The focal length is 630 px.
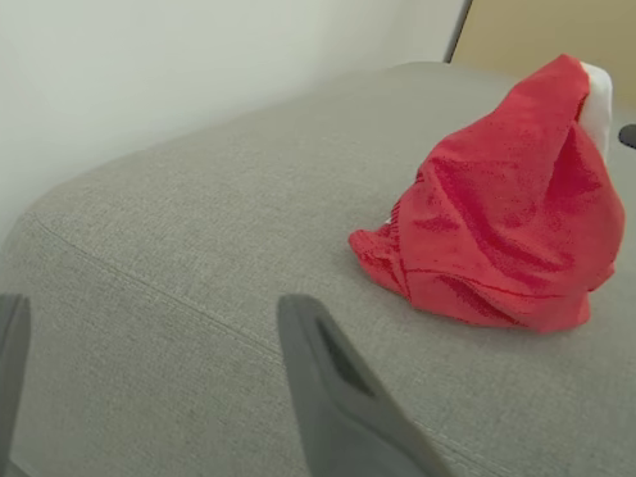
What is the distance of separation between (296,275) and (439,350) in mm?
95

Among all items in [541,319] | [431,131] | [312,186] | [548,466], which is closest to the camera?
[548,466]

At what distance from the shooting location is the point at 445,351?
0.39m

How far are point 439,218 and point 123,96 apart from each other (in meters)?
0.40

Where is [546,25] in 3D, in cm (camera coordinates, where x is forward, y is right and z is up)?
(154.4, 50.6, 48.2)

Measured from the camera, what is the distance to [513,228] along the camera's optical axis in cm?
38.9

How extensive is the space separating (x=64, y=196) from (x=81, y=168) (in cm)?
19.0

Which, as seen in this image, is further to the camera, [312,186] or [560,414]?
[312,186]

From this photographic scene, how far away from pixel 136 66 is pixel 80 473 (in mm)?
416

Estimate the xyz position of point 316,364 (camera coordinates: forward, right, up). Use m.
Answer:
(0.105, 0.000, -0.021)

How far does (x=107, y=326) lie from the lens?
398mm

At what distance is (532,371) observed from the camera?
1.267ft

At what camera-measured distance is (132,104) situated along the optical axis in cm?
66.4

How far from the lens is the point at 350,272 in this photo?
424mm

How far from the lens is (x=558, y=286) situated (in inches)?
15.23

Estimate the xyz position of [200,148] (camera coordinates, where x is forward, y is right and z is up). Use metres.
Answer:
(0.562, -0.104, 0.082)

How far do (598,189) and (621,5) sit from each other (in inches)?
50.11

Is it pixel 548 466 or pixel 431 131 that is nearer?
pixel 548 466

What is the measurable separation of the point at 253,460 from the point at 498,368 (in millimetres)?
148

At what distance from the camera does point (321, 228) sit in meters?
0.46

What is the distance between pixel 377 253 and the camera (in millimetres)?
412

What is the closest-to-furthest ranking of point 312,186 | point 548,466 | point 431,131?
point 548,466 < point 312,186 < point 431,131

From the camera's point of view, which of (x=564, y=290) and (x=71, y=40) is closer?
(x=564, y=290)
